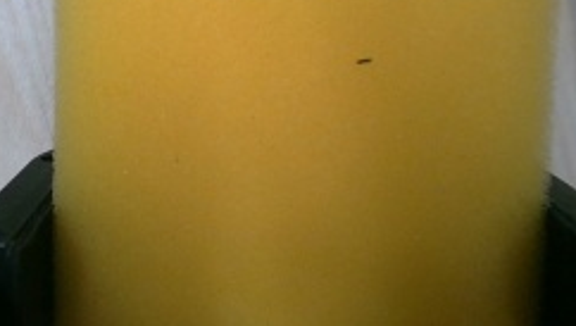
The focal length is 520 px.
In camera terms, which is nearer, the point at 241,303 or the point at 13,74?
the point at 241,303

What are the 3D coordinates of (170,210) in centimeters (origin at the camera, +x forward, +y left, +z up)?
(7.1, 1.7, -0.7)

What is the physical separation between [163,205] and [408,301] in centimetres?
3.8

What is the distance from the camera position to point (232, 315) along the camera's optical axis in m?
0.075

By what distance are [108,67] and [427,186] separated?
0.047 m

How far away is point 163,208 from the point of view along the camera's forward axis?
0.071 metres

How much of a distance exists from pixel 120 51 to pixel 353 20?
31mm

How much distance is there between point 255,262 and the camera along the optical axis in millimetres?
74

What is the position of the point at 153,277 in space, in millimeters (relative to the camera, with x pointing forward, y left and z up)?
(73, 19, -16)

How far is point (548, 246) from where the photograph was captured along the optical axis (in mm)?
81

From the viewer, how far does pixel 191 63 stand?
0.223 feet

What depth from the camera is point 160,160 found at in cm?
7.0

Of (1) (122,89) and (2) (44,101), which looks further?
(2) (44,101)

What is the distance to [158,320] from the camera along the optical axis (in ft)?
0.242

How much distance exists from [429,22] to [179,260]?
0.047 meters

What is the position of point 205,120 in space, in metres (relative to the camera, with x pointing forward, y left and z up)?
(0.070, 0.011, 0.006)

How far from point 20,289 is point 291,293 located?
37 millimetres

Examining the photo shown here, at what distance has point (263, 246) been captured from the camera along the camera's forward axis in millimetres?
73

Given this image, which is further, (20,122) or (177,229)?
(20,122)

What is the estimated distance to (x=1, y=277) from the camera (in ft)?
0.207
